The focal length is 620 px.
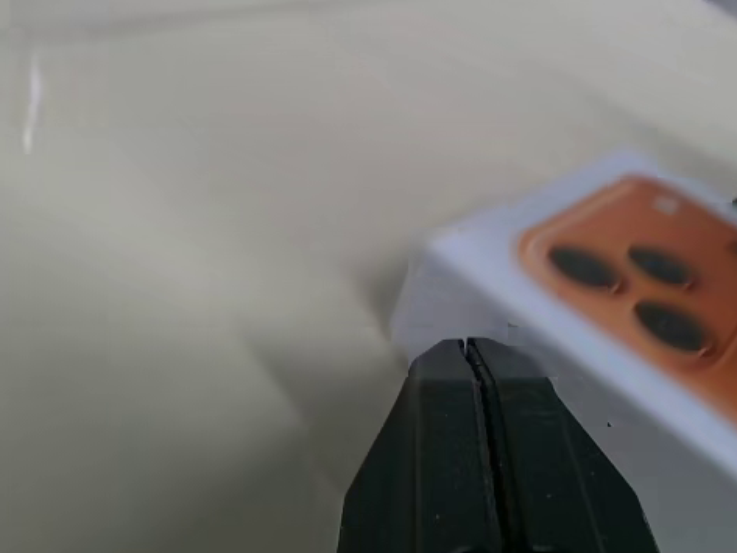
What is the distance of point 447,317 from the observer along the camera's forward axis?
0.346 feet

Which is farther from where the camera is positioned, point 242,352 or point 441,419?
point 242,352

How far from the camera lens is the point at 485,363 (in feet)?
0.288

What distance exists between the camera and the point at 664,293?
10.9 centimetres

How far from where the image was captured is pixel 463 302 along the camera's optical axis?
0.101m

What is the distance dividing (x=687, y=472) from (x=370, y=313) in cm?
7.0

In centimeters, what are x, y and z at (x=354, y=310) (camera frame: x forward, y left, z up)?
(13.3, 0.3, -0.7)

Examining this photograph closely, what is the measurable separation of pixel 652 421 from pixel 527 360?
2.0 cm

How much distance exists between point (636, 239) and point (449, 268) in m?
0.049

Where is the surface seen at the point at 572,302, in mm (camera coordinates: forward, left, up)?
(99, -33, -4)

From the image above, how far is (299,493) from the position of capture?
101mm

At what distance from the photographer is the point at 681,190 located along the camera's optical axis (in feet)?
0.496

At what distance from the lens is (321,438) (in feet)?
0.361

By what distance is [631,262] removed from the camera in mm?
115

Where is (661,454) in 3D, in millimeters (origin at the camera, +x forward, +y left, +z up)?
(88, -44, -27)

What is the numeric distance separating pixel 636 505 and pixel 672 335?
0.048 m

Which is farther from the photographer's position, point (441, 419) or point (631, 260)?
point (631, 260)

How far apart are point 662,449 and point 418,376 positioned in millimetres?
39

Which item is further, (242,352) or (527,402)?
(242,352)

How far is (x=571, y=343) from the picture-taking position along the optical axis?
0.305 feet
